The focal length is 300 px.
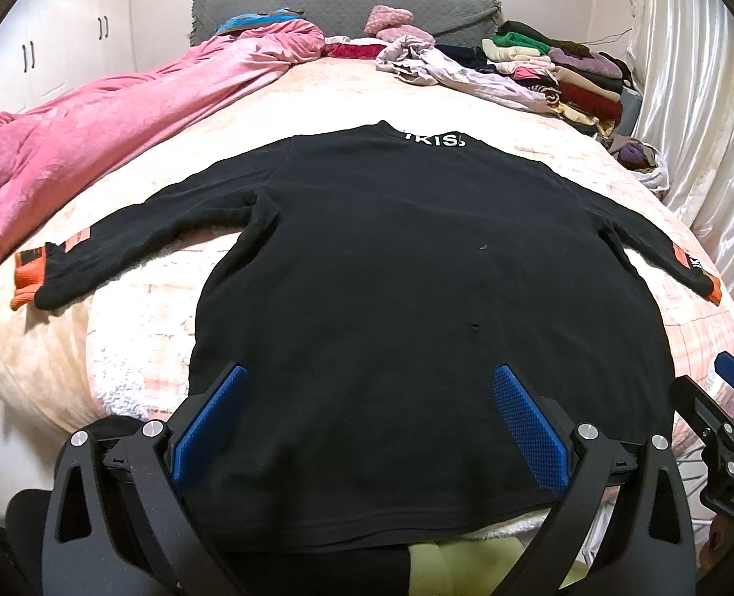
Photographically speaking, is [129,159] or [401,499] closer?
[401,499]

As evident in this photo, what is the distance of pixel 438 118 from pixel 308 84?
47.3 centimetres

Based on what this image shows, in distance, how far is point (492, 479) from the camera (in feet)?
0.43

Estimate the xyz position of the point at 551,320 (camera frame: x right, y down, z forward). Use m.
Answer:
(0.138, 0.018, 0.196)

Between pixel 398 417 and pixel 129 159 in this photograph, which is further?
pixel 129 159

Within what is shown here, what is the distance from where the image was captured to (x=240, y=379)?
0.10 meters

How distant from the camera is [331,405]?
6.15 inches

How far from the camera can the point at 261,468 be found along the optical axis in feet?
0.44

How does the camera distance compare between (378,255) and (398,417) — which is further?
(378,255)

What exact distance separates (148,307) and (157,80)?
671 millimetres

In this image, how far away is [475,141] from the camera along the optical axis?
384 mm

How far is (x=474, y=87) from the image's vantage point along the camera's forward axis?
2.455 feet

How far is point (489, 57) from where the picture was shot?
1.36 metres

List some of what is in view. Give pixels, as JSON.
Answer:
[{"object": "pink quilt", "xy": [101, 135]}]

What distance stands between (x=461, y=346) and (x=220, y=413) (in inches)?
5.65

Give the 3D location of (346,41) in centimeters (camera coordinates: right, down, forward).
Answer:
(-12.4, -147.9, 127.3)

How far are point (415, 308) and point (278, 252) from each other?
0.10m

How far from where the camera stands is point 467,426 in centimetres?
15.2
